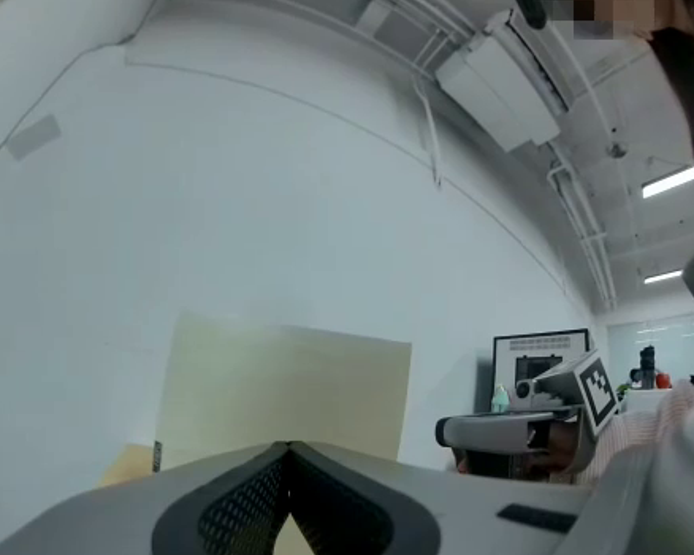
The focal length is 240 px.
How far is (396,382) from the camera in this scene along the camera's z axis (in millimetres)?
211

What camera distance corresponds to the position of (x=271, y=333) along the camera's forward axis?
0.669 ft

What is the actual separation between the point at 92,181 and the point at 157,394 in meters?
0.669

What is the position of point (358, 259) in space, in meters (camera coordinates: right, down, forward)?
(0.043, -0.065, 0.872)

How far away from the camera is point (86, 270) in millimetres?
404

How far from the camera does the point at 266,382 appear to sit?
185 millimetres

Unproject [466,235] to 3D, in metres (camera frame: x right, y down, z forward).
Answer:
(0.679, -0.249, 1.358)

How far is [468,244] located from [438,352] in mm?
684

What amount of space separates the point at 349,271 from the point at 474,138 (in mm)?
2283

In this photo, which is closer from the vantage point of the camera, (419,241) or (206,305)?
(206,305)

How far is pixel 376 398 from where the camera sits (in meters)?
0.201

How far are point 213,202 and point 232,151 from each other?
22.9cm

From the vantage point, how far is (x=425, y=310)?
98.6cm

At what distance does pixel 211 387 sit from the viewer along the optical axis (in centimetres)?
17.4

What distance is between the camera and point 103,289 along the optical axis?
0.420 m

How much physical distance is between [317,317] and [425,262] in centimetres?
59.0

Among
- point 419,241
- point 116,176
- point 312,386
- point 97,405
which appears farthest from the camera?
point 419,241

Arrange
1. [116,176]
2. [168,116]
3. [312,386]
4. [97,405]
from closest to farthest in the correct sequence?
[312,386]
[97,405]
[116,176]
[168,116]

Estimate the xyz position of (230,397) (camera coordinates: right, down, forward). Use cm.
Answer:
(-10.0, 10.4, 17.4)

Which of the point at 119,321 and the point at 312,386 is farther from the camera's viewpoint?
the point at 119,321

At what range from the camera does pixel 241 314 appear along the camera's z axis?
599 mm

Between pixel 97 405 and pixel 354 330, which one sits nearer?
pixel 97 405

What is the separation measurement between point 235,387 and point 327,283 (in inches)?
23.66
